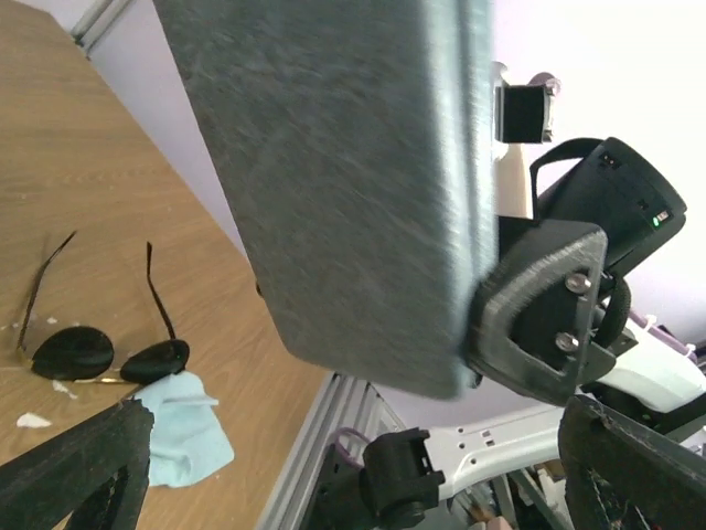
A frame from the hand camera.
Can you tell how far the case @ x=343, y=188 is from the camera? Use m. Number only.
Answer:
0.097
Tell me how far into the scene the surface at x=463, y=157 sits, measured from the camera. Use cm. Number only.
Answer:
8.8
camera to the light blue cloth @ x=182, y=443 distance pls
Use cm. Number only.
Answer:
40.0
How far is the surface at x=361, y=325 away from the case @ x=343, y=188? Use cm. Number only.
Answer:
4.3
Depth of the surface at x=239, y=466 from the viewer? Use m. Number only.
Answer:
0.450
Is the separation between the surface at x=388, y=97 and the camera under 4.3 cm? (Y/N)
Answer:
N
